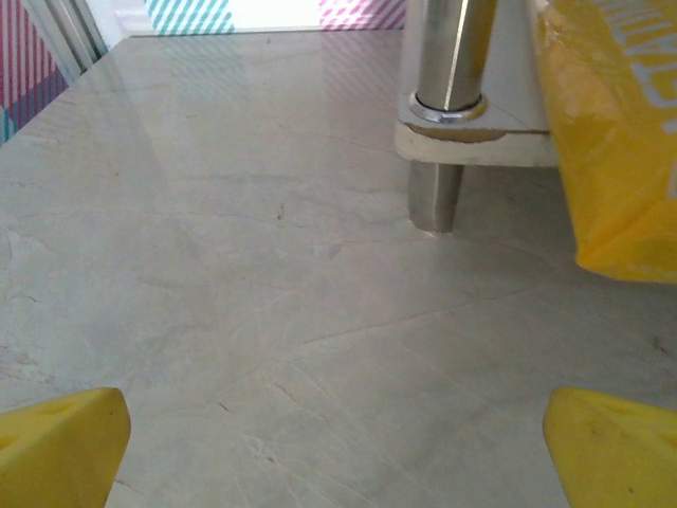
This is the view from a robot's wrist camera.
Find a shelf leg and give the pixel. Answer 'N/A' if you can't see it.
x=444, y=107
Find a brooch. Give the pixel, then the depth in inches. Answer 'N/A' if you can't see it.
N/A
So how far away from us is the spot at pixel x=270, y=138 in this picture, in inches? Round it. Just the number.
11
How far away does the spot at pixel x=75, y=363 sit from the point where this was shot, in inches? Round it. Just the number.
7
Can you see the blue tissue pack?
Nope.
